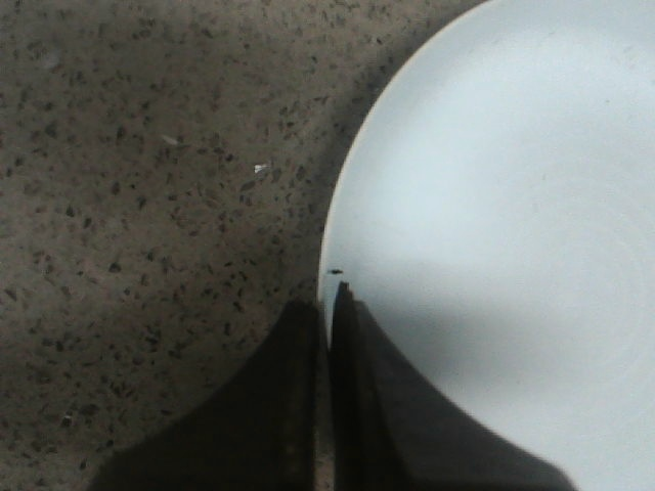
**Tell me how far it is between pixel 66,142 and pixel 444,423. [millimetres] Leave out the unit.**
115

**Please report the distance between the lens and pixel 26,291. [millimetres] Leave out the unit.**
126

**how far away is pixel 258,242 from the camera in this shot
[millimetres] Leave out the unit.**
142

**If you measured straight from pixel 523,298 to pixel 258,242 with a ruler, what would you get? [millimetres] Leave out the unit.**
83

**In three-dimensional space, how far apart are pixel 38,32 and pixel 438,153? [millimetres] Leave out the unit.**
115

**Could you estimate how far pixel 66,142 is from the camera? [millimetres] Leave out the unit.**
132

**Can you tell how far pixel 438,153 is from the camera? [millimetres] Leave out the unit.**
151

